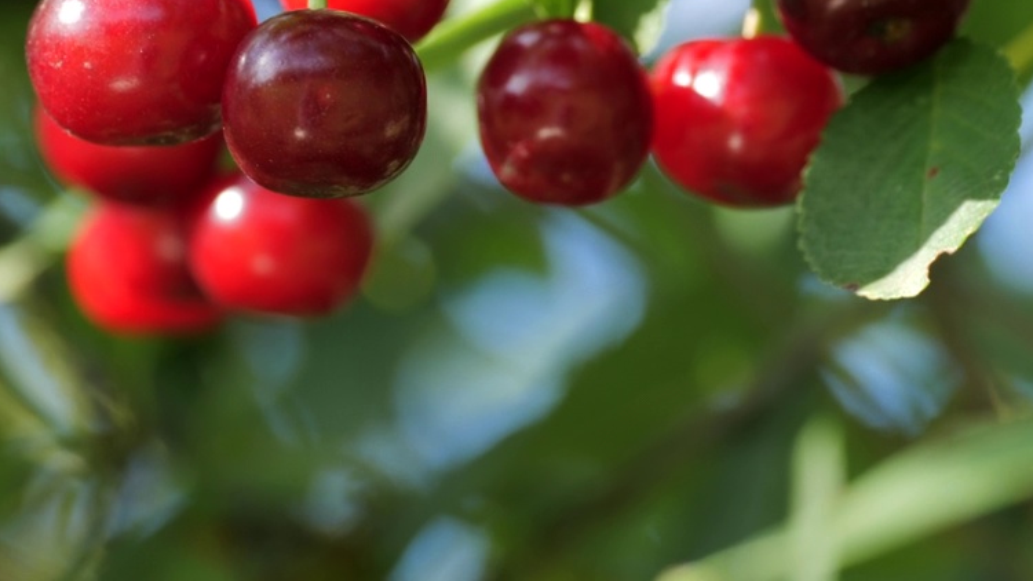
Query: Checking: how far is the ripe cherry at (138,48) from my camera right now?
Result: ~0.23 m.
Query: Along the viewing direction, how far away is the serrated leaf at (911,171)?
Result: ~0.24 m.
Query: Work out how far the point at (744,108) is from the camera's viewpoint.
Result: ~0.26 m.
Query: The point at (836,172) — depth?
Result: ~0.24 m.
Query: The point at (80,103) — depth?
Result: ~0.23 m.
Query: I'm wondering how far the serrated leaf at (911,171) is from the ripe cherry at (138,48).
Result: ~0.07 m.
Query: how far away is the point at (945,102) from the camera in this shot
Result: ~0.24 m.
